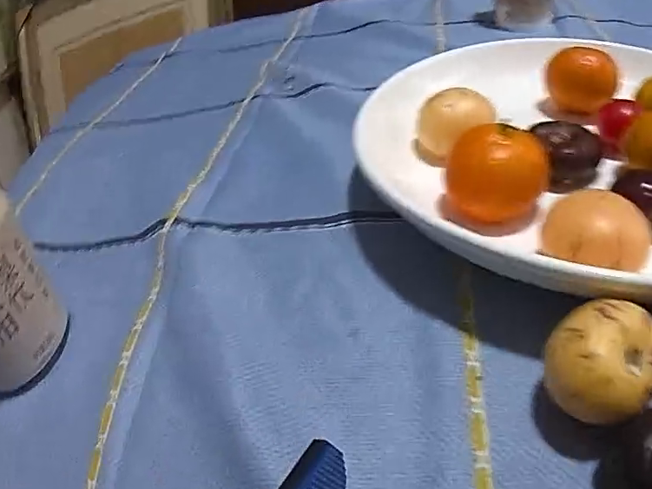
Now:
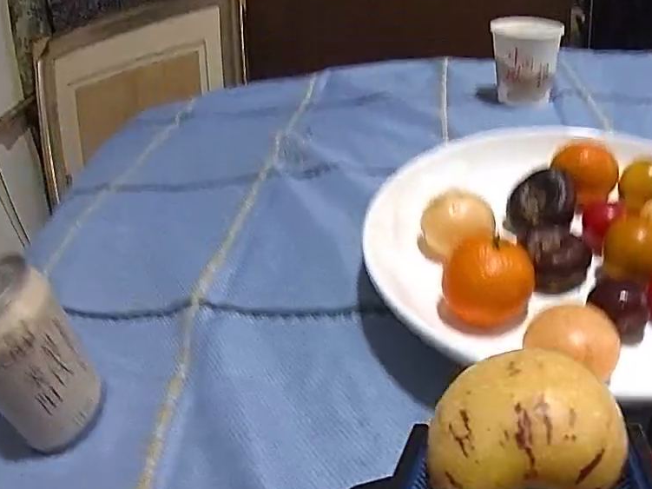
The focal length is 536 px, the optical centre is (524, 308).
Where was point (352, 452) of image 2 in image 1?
[341, 366]
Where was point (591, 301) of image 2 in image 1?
[614, 191]
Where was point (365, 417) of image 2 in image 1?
[356, 326]
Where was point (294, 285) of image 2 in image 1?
[279, 197]
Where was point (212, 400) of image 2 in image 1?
[184, 320]
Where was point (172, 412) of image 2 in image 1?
[140, 336]
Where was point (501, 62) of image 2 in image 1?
out of view
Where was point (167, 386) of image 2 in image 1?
[136, 310]
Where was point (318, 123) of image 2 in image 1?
[307, 51]
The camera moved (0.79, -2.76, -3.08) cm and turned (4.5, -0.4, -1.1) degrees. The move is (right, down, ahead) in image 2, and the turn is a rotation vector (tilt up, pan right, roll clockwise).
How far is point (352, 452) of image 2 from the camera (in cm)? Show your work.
In image 1: (341, 366)
Lens distortion: too large to triangulate
Depth ≈ 21.8 cm
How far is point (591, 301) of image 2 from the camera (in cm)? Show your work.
In image 1: (614, 191)
Lens distortion: small
Corrected for the turn = (614, 191) rotated by (-4.5, 0.4, 1.1) degrees = (618, 236)
Parallax in y = 236 - 301 = -65 px
Pixels from centre = 236 - 308 = -72 px
Depth = (focal length · move down - pixels from centre · move ahead) / parallax = (536 · (-2.76) - (-72) · (-3.08)) / (-65) = (-1479.36 - 221.76) / (-65) = -1701.12 / (-65) = 26.2 cm
